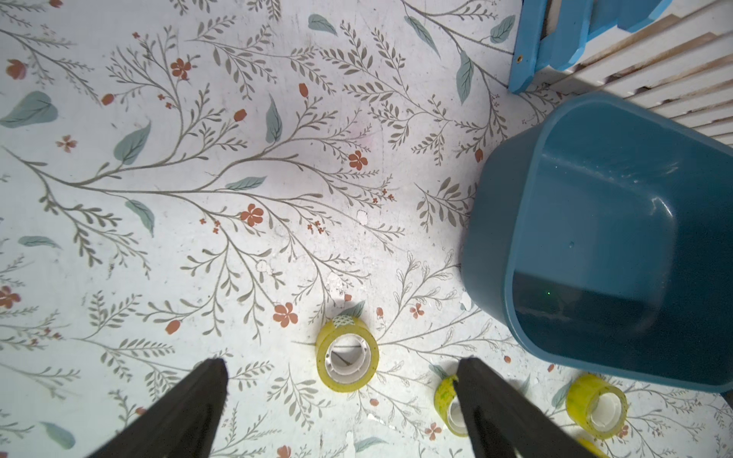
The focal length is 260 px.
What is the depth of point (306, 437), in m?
0.21
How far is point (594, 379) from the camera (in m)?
0.24
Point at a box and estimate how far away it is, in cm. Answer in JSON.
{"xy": [594, 237], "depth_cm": 24.2}
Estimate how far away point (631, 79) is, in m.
0.21
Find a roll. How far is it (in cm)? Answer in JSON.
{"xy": [345, 331], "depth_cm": 19.2}
